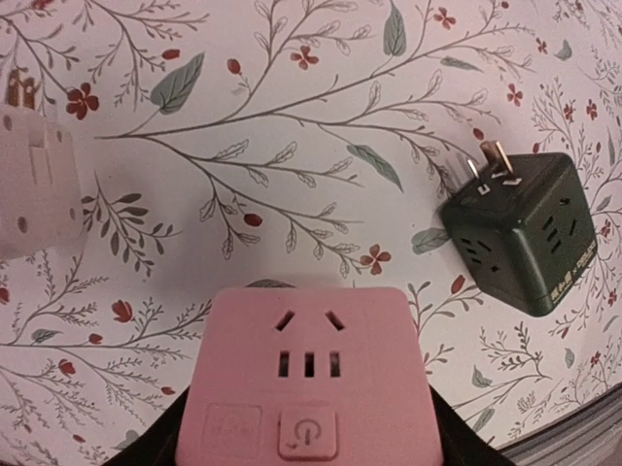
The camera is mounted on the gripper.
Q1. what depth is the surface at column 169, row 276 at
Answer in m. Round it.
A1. 0.15 m.

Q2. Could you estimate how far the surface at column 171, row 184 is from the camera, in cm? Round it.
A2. 14 cm.

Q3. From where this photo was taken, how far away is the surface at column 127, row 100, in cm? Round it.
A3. 13 cm.

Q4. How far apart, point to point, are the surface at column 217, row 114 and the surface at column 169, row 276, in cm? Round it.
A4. 8 cm.

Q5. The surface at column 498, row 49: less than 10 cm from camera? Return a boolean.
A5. False

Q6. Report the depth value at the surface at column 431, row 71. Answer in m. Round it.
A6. 0.15 m.

